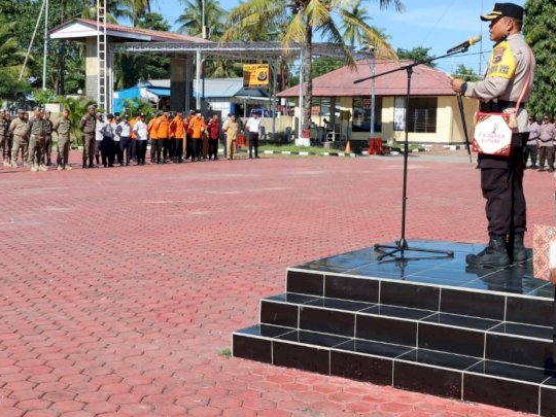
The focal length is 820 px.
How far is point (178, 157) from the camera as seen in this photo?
28303mm

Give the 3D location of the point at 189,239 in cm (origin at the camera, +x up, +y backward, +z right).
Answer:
(-40, -1070, -115)

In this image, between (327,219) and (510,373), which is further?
(327,219)

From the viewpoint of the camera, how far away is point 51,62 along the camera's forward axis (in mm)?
61309

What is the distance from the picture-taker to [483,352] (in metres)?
5.03

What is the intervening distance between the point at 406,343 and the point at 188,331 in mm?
1744

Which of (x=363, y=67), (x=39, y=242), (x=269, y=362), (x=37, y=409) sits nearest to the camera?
(x=37, y=409)

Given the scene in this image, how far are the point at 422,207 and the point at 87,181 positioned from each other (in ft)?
28.3

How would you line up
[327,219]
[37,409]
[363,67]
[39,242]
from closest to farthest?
[37,409] < [39,242] < [327,219] < [363,67]

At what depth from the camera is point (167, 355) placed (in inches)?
219

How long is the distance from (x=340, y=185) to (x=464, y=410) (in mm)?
15191

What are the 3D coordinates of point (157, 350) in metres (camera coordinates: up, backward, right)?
(-0.99, -5.68, -0.84)

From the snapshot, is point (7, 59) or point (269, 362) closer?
point (269, 362)

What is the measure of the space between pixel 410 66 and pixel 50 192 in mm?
11863

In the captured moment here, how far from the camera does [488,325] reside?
519 cm

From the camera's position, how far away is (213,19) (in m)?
68.0

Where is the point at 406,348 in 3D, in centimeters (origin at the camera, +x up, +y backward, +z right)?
(-90, -527, 82)

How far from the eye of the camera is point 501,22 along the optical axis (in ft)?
19.3

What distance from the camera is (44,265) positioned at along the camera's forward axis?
881 centimetres

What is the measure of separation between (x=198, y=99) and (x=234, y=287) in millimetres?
32410

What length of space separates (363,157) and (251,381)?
2926cm

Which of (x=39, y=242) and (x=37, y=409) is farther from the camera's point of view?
(x=39, y=242)

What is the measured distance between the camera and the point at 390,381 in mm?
5011
